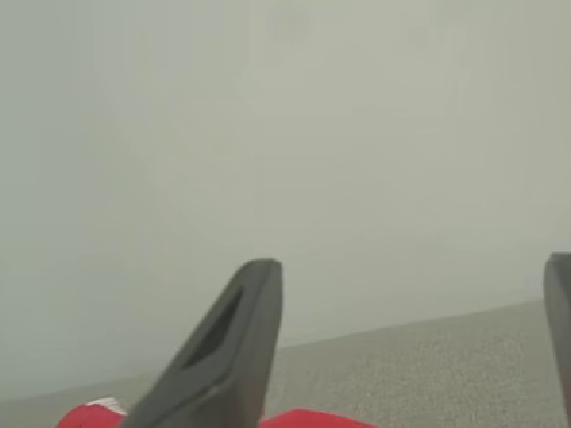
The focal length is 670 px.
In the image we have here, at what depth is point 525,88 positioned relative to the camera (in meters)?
0.554

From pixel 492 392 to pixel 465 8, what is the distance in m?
0.339

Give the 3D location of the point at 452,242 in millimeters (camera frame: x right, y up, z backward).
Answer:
(155, -25, -601)

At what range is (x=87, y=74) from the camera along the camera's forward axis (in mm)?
627

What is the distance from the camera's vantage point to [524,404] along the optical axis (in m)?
0.332

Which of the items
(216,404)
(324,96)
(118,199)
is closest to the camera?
(216,404)

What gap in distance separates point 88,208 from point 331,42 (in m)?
0.270

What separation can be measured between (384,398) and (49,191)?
16.07 inches

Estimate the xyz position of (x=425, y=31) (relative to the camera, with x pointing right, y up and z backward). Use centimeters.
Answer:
(11.9, 15.5, -56.0)

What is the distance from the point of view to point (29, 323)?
70.2cm

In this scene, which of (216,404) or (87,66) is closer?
(216,404)

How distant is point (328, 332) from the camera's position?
0.647 metres

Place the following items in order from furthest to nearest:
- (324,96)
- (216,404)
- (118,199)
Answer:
(118,199), (324,96), (216,404)

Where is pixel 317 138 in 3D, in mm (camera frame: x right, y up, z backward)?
(31, 67, -602)

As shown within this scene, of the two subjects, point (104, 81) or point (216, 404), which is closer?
point (216, 404)

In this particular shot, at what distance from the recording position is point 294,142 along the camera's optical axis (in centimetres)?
60.7

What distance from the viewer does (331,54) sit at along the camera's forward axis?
0.581m

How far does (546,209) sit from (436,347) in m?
0.228

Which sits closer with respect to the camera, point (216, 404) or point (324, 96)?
point (216, 404)

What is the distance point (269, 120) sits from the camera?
60.7cm

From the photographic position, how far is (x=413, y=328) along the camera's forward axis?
463 mm

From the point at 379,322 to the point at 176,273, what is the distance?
198 mm

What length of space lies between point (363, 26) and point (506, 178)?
182 mm
